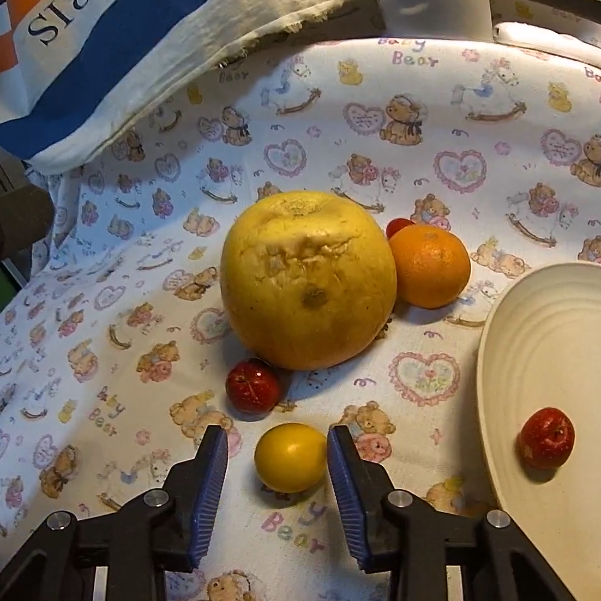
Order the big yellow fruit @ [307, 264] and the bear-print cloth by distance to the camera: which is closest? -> the big yellow fruit
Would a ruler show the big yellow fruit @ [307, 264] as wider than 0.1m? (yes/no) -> no
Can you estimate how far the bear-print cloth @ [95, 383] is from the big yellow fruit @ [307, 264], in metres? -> 0.171m
